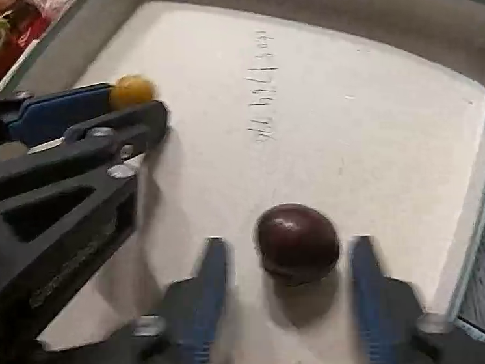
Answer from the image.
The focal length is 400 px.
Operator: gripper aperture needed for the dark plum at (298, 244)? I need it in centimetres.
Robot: 2.5
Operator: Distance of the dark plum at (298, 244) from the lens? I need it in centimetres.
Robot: 11.5
